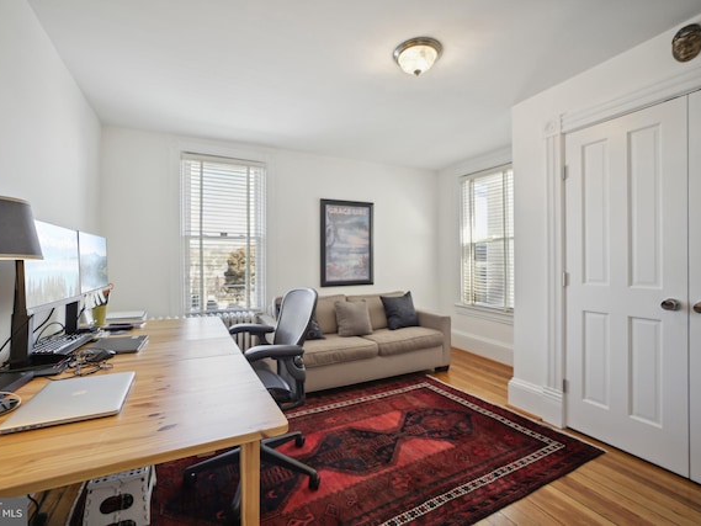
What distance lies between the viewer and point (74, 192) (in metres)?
2.21

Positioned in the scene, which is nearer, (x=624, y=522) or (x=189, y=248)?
(x=624, y=522)

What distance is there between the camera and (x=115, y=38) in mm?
1832

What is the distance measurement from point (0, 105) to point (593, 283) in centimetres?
337

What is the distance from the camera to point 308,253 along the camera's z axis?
3.87 m

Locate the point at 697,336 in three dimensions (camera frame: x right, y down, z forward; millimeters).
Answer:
(1857, 395, 1817)

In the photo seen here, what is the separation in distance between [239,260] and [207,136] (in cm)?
133

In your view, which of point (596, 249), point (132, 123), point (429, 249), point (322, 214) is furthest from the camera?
point (429, 249)

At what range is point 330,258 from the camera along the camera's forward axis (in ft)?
13.1

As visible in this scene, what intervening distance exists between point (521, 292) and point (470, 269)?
67.4 inches

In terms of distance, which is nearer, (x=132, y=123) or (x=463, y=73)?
(x=463, y=73)

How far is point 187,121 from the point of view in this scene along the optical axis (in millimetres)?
2916

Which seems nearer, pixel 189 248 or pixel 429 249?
pixel 189 248

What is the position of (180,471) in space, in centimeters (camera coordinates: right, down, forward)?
(-97, 118, 179)

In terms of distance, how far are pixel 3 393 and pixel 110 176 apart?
8.62 ft

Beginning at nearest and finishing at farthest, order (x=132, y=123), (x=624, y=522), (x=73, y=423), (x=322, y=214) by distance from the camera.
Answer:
(x=73, y=423)
(x=624, y=522)
(x=132, y=123)
(x=322, y=214)

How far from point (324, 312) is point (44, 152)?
98.4 inches

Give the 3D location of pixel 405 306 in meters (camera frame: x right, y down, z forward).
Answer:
(0.63, 0.49, 3.74)

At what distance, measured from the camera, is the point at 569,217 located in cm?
237

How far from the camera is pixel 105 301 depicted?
2151mm

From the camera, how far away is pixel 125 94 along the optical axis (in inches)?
95.6

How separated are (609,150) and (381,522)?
100 inches

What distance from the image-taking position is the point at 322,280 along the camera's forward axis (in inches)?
155
